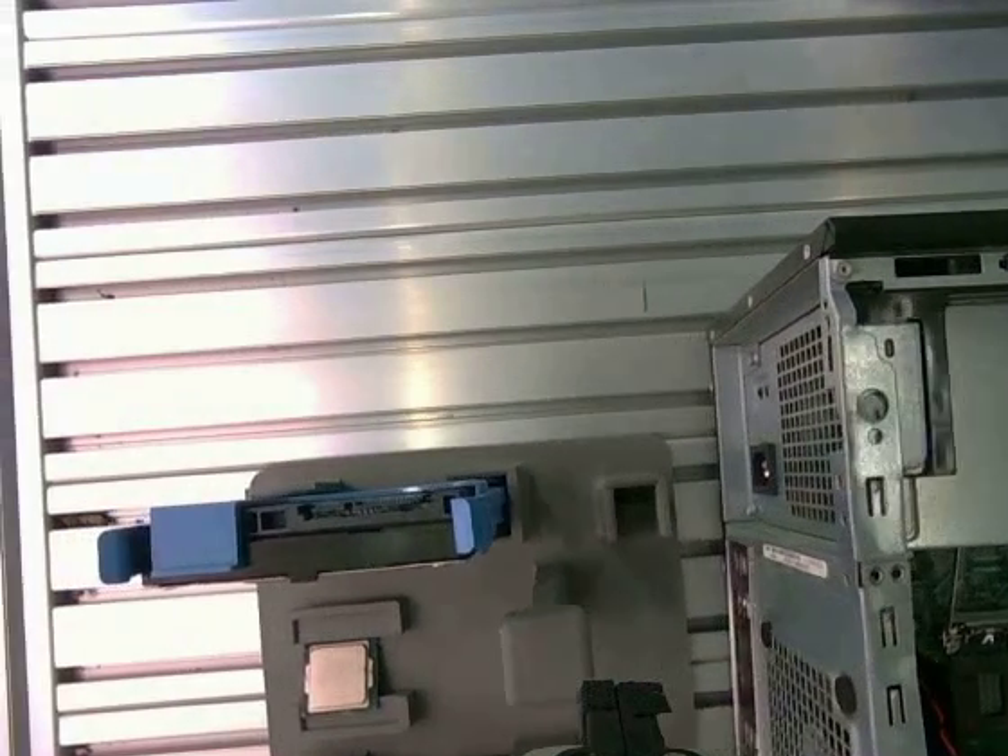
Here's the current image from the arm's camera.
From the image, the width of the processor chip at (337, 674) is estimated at 3.3 cm.
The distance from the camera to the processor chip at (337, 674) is 35.5 cm.
